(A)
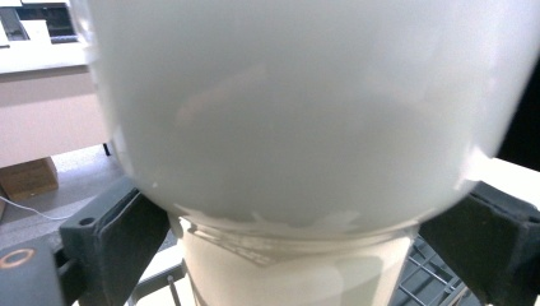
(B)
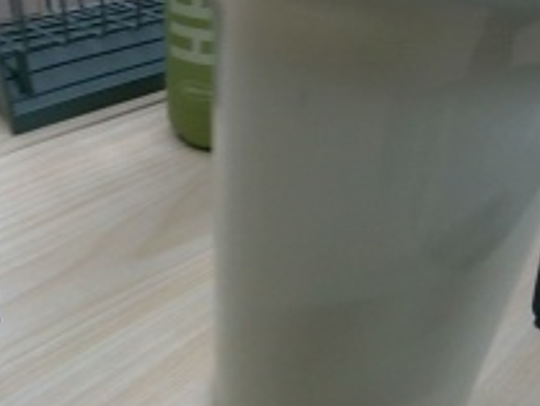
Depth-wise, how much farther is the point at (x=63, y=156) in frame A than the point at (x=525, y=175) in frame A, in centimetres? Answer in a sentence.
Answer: That's about 148.2 centimeters.
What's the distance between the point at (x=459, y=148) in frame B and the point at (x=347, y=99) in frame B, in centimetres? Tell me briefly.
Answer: About 2.0 centimeters, straight-line.
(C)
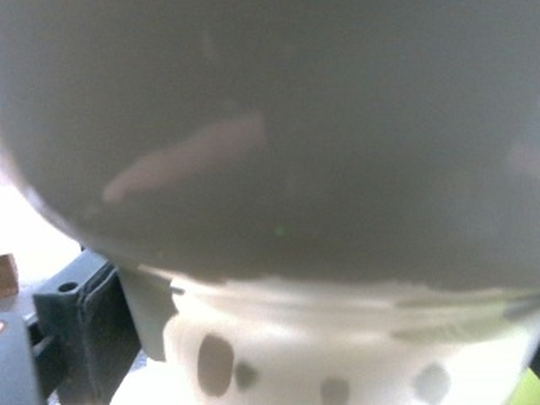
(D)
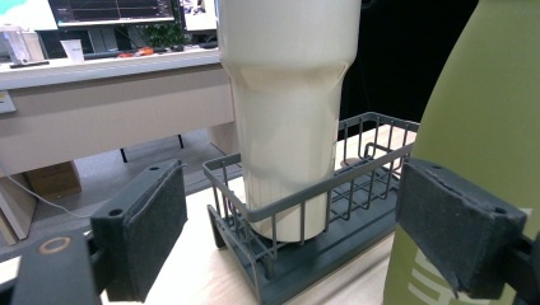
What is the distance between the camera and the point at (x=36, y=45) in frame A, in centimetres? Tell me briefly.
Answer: Depth: 106.3 centimeters.
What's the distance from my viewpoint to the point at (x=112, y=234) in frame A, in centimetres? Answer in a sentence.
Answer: Its depth is about 6.7 centimeters.
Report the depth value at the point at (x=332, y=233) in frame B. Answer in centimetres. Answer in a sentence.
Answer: Its depth is about 11.0 centimeters.
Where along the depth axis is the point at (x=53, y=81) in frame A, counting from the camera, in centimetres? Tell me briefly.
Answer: Roughly 106.7 centimeters.
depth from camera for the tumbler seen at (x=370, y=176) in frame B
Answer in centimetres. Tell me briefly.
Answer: About 10.0 centimeters.
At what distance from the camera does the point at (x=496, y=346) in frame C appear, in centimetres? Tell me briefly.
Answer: Roughly 6.1 centimeters.
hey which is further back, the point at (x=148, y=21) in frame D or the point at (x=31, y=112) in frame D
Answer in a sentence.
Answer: The point at (x=148, y=21) in frame D is farther.
